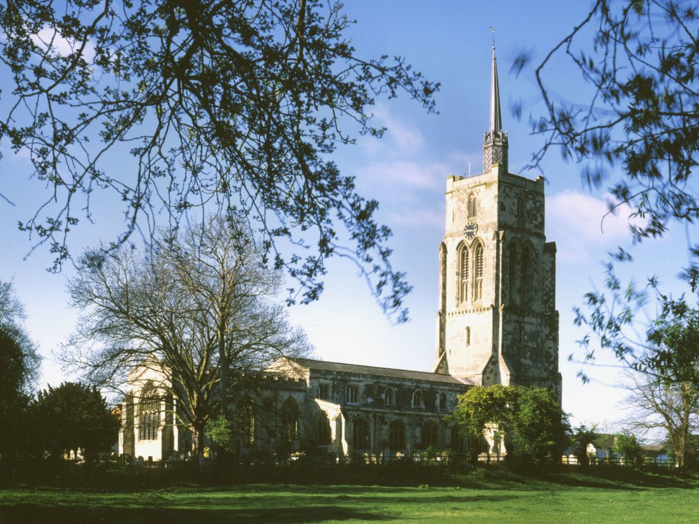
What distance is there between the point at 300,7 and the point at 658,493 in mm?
38293

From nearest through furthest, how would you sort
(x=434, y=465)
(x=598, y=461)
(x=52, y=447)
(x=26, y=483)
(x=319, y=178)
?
(x=319, y=178) < (x=26, y=483) < (x=52, y=447) < (x=434, y=465) < (x=598, y=461)

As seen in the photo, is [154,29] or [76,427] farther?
[76,427]

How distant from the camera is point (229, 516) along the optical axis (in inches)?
871

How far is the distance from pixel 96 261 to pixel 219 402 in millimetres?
32657

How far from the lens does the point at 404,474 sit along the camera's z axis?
45459 mm

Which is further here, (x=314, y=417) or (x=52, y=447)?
(x=314, y=417)

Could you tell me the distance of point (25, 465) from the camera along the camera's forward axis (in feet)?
114

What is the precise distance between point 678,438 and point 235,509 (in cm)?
4511

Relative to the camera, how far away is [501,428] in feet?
180

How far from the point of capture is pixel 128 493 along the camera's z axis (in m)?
29.4

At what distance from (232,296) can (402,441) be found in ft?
100

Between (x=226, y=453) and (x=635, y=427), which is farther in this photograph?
(x=635, y=427)

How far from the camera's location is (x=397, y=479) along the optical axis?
43.7 m

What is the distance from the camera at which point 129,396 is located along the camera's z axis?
37935 mm

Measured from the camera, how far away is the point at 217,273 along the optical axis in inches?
1475

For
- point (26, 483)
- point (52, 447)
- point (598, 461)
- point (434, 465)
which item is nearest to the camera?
point (26, 483)

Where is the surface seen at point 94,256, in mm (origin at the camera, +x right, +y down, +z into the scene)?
(-2259, -45, 7749)

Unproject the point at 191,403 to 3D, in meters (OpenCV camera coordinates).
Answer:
(-7.31, 6.55, 40.53)

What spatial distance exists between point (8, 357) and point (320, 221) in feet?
93.5

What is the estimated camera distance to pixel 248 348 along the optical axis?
38.2 metres

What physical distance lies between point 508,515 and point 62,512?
13.2m

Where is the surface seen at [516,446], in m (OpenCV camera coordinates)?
(11.97, 13.24, 62.35)
